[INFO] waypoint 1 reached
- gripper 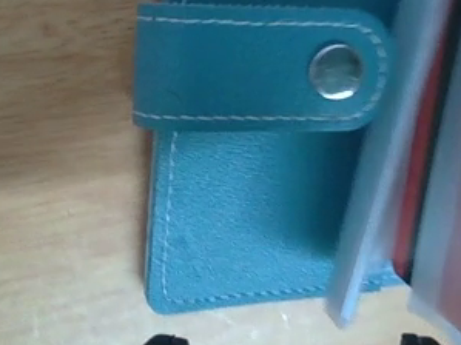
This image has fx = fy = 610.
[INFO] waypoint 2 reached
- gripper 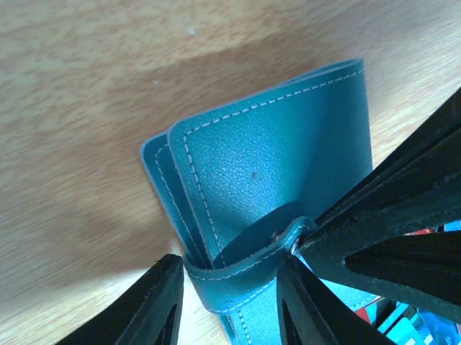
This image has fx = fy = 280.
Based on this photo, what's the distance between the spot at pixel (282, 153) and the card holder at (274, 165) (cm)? 0.4
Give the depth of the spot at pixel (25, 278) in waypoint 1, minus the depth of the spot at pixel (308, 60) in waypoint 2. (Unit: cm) 2.5
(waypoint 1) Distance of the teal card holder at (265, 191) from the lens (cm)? 12.9
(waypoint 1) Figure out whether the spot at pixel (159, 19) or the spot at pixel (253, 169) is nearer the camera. spot at pixel (159, 19)
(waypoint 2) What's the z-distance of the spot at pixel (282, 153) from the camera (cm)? 8.5
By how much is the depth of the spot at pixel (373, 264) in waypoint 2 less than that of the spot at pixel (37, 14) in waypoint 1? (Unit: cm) 2.3
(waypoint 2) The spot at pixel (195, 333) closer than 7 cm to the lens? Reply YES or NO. NO
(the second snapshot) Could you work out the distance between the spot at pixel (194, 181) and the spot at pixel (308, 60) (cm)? 6.2
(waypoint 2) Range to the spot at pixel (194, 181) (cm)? 7.7
